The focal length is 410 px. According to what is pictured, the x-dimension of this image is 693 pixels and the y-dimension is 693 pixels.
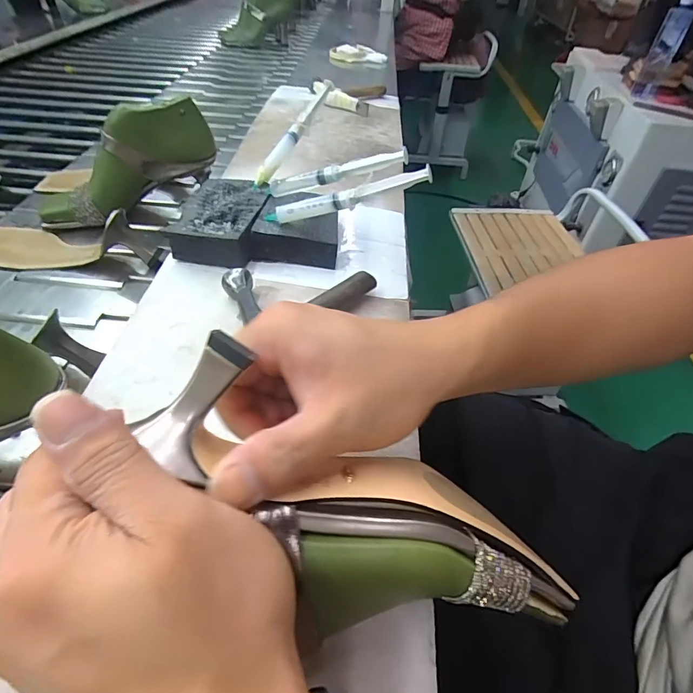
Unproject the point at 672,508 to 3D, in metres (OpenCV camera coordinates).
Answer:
(0.273, 0.136, 0.348)

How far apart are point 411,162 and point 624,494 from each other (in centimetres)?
209.9

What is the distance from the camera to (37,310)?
449 millimetres

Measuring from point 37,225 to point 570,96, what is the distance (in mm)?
1712

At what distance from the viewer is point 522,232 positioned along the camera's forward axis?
3.443 ft

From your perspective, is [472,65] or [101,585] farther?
[472,65]

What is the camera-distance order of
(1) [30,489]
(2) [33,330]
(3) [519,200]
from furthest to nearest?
(3) [519,200] > (2) [33,330] > (1) [30,489]

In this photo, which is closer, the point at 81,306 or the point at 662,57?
the point at 81,306

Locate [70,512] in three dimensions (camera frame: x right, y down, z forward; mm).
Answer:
(-89, 54, 134)

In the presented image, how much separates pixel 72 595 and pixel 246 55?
1.550 metres

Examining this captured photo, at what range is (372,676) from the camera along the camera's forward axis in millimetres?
210

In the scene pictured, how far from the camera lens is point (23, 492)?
137mm

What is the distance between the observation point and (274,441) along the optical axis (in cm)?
16.6

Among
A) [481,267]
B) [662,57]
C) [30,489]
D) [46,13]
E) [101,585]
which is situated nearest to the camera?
[101,585]

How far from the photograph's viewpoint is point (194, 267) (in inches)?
16.53

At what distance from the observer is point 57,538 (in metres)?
0.124

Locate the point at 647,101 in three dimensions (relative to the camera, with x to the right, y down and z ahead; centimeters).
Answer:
(85.8, -69.6, 118.1)

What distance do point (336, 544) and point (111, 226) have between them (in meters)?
0.457

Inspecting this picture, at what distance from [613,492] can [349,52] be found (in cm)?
117.0

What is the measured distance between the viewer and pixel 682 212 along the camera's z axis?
1.222 meters

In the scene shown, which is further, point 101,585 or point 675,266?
point 675,266

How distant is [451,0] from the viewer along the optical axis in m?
1.860

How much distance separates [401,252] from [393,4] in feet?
8.069
